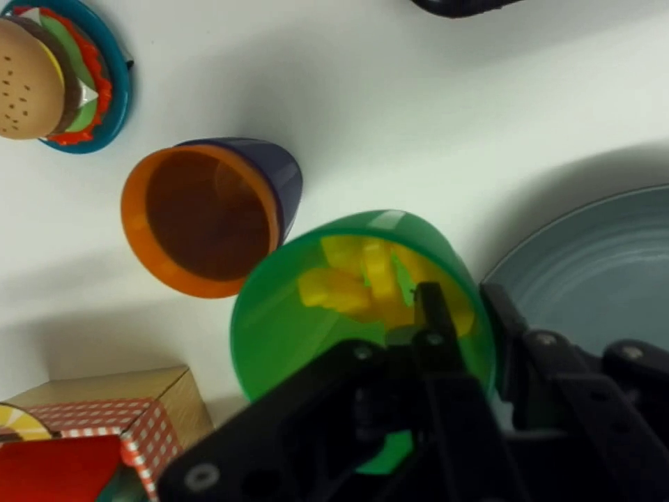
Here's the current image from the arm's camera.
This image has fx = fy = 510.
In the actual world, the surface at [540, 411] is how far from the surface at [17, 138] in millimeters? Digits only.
315
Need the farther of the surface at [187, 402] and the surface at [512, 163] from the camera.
surface at [187, 402]
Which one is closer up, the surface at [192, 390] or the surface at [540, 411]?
surface at [540, 411]
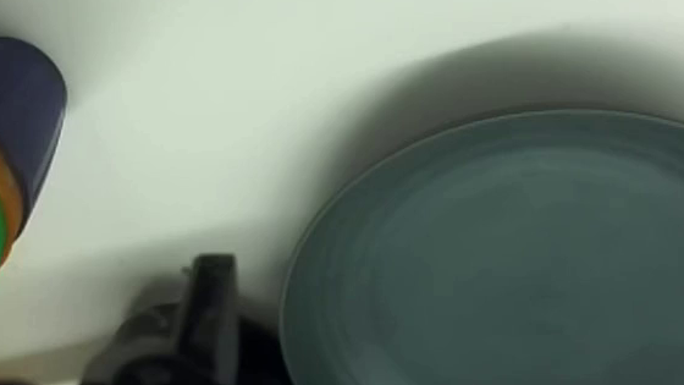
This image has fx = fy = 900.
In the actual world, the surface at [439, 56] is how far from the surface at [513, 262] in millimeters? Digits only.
111
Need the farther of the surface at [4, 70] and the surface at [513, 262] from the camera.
surface at [513, 262]
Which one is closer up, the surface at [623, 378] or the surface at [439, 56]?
surface at [439, 56]
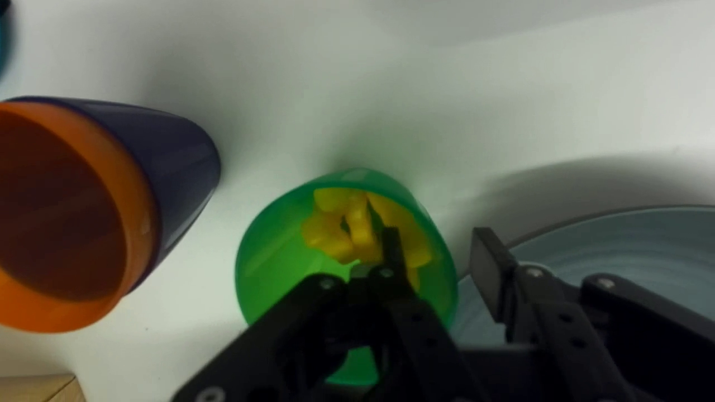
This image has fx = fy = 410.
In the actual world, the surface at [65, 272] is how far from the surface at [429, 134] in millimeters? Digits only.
166
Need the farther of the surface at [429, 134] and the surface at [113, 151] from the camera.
surface at [429, 134]
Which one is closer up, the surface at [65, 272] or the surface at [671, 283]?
surface at [65, 272]
